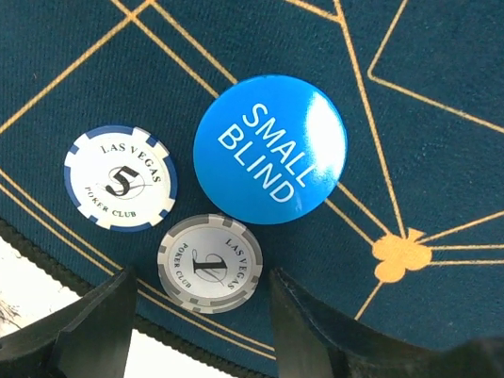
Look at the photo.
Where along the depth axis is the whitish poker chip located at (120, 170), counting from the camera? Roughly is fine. 13 cm.
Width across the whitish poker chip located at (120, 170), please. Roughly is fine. 4 cm.
